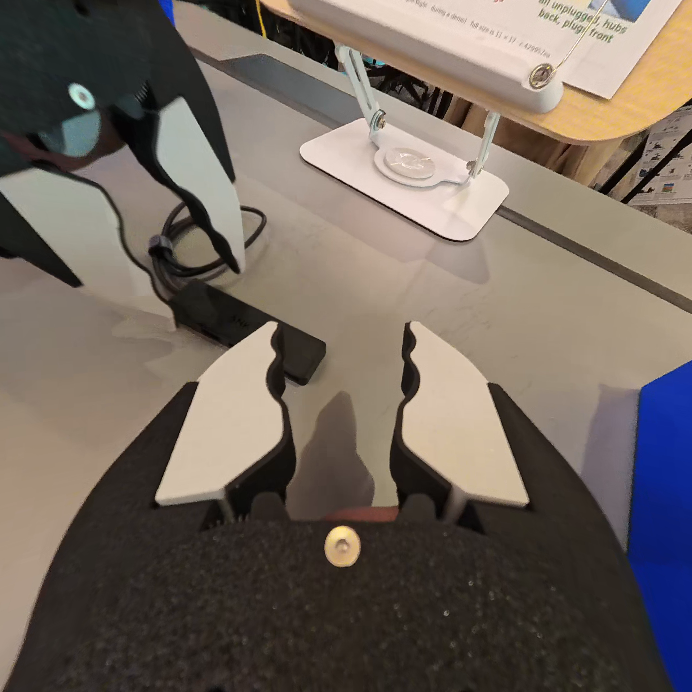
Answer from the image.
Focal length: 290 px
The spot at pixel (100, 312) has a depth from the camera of 193 mm.
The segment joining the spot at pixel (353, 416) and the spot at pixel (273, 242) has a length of 167 mm.
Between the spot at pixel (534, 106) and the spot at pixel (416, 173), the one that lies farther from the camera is the spot at pixel (416, 173).
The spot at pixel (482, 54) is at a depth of 175 mm.
